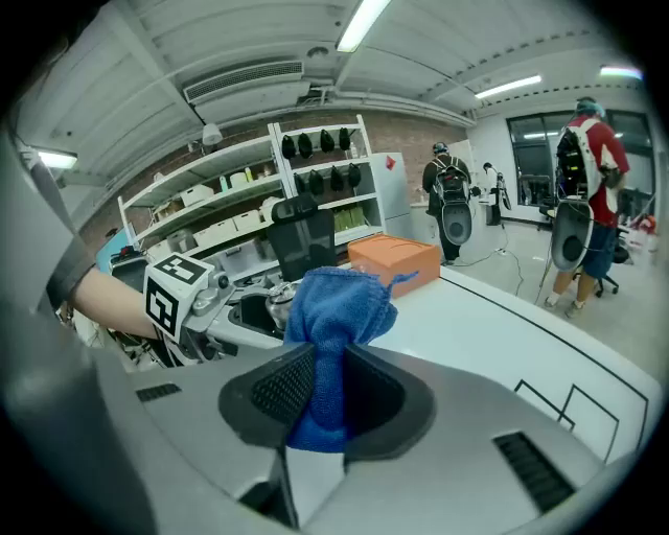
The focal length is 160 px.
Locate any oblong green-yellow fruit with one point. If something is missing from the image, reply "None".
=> None
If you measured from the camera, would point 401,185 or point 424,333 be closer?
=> point 424,333
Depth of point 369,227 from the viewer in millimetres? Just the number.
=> 1995
